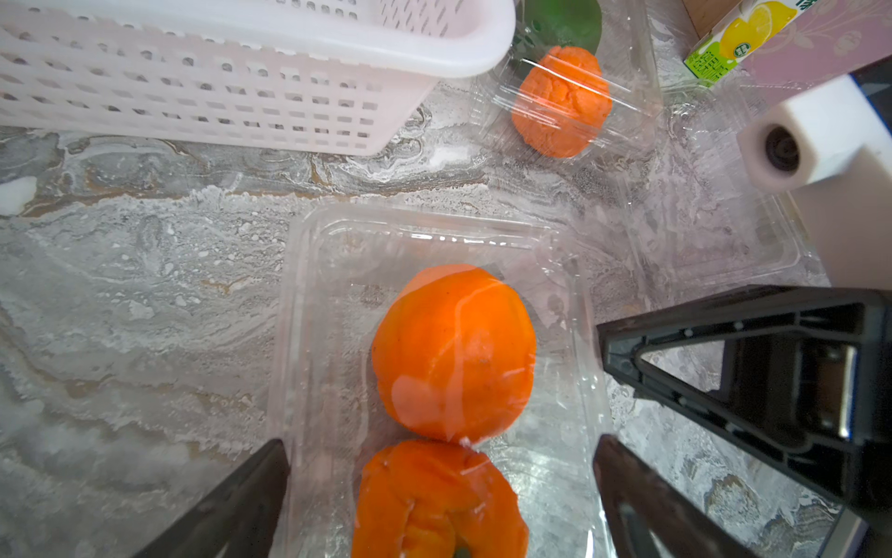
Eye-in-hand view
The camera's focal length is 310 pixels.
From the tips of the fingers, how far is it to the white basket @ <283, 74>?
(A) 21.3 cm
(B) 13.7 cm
B
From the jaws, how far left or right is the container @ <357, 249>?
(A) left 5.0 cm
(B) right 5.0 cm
A
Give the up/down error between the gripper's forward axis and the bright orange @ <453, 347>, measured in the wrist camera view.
up 1.1 cm
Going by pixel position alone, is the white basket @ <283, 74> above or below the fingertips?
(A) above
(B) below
A
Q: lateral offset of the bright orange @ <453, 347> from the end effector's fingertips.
right 0.4 cm
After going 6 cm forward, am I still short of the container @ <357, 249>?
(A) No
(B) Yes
B
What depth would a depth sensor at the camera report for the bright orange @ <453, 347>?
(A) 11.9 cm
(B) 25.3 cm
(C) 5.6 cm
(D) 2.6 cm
A
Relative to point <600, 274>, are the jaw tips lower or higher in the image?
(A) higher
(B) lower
B
